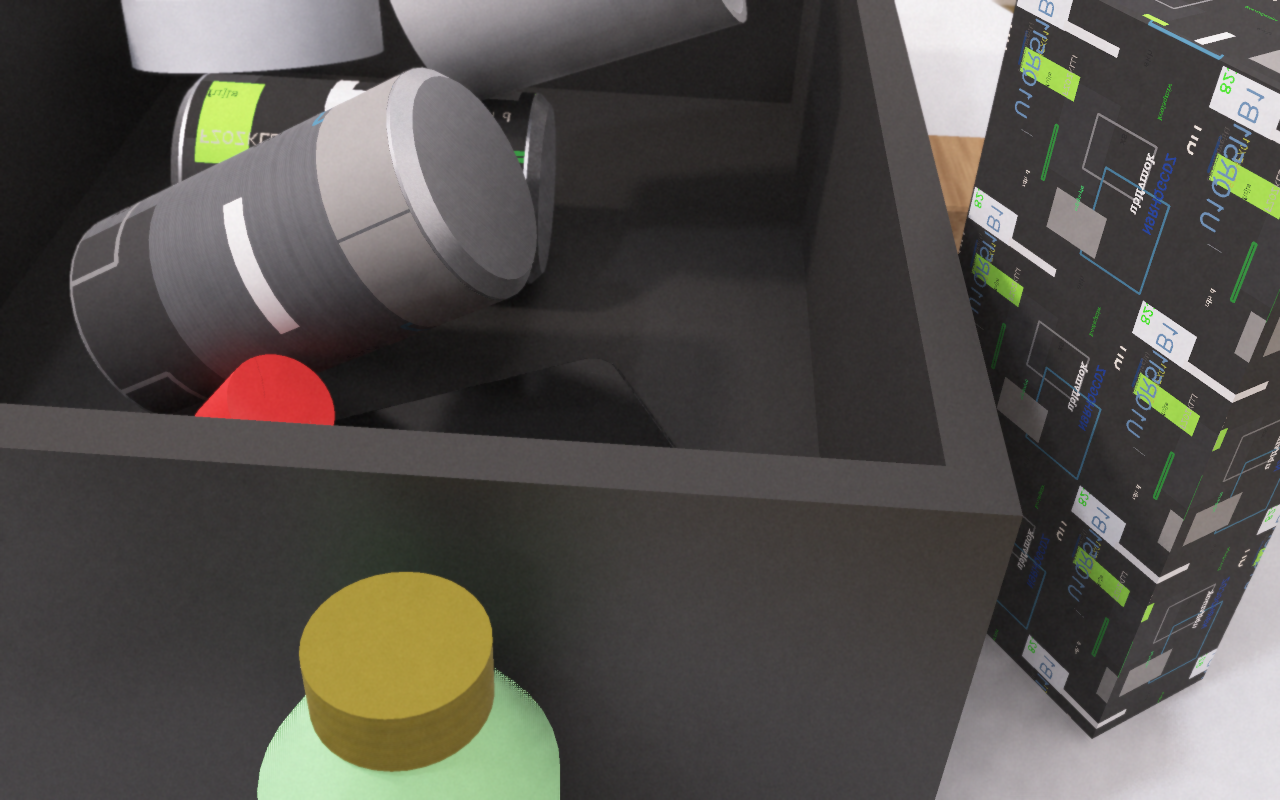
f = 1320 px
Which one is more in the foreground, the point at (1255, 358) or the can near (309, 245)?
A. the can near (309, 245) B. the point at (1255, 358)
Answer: B.
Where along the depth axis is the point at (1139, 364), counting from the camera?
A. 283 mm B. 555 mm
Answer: A.
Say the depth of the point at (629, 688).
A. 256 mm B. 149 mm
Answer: A.
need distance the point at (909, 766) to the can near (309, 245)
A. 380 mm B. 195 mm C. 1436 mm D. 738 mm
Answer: B.
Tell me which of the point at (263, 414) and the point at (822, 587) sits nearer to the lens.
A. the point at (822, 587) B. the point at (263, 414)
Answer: A.
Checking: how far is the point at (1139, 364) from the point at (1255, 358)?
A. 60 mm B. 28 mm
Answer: B.
